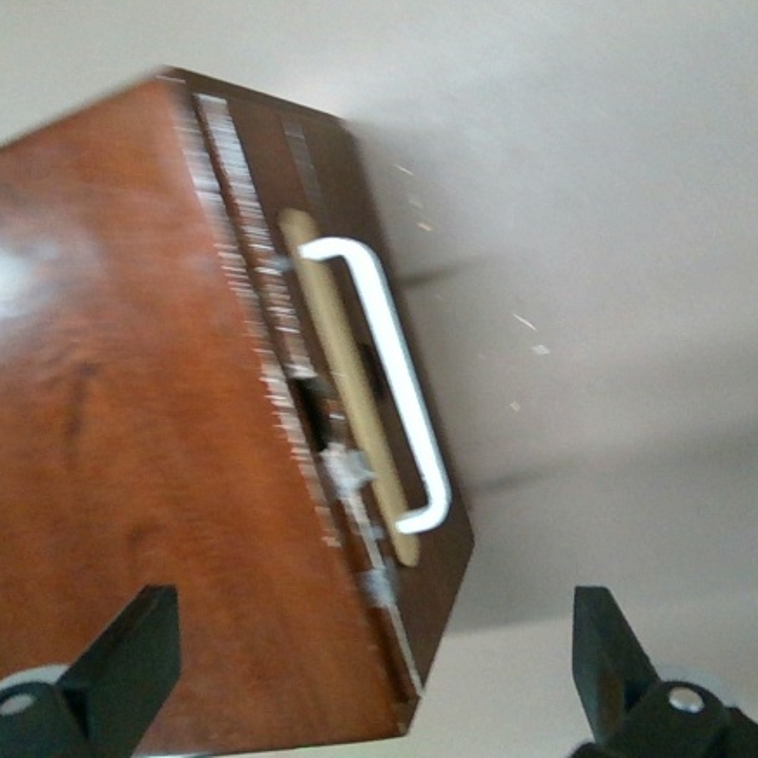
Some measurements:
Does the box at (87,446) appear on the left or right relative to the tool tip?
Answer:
left
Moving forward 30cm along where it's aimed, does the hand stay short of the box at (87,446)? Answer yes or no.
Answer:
no
